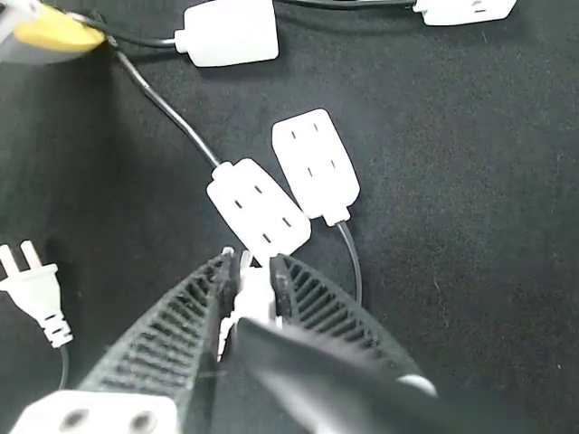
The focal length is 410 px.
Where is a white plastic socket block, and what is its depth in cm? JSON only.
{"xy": [270, 225], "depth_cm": 18.4}
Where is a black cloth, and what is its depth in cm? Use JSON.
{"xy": [455, 117], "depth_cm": 21.9}
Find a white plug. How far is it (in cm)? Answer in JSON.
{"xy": [33, 288], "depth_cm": 19.1}
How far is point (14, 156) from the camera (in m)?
0.222
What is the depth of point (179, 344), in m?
0.095
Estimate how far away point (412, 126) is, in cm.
21.8
